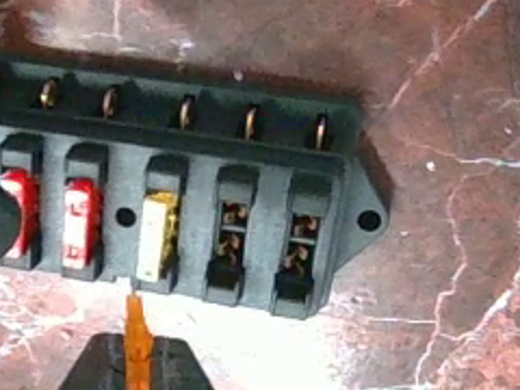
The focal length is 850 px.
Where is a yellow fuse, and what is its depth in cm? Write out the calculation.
Pixel: (165, 204)
Edge pixels: (154, 283), (162, 192)
Apparent span = √((162 - 154)² + (283 - 192)²) = 91 px
Physical span ≈ 2.0 cm
Distance = focal length × physical span / apparent span = 850 × 2.0 / 91 = 18.7 cm
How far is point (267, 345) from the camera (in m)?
0.224
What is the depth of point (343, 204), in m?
0.176
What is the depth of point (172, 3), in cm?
19.1
